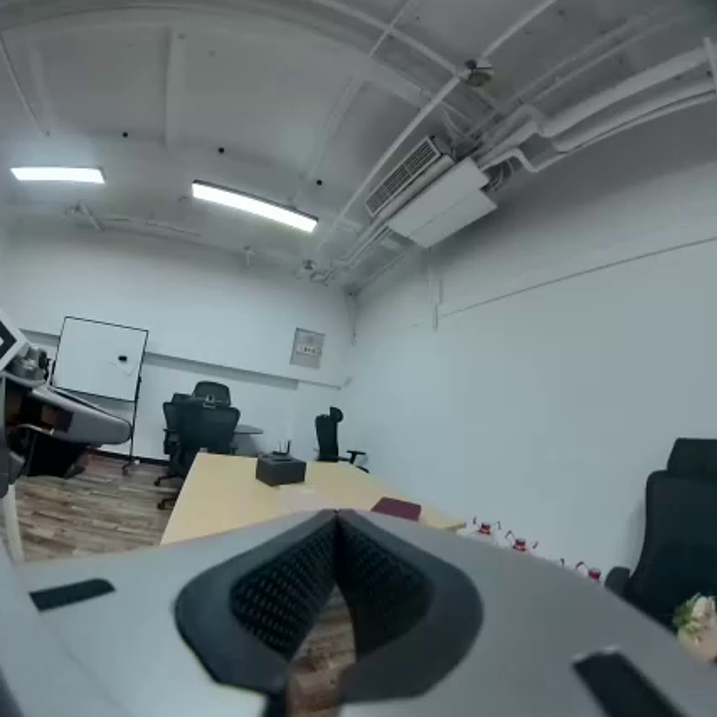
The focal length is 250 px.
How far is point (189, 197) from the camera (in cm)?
230.2
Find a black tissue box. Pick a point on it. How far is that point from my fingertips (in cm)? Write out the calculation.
Where the fingertips would meet: at (323, 505), depth ~ 10.7 cm
Black tissue box: at (275, 470), depth ~ 103.4 cm
Ahead = object depth - fingertip depth = 103.4 - 10.7 = 92.7 cm
Right of the fingertips ~ -26.8 cm
Down from the fingertips ~ 30.6 cm
Total distance = sqrt(ahead**2 + right**2 + down**2) = sqrt(92.7**2 + (-26.8)**2 + 30.6**2) = 101.2 cm
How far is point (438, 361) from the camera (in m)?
2.229
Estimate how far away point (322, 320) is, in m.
3.755
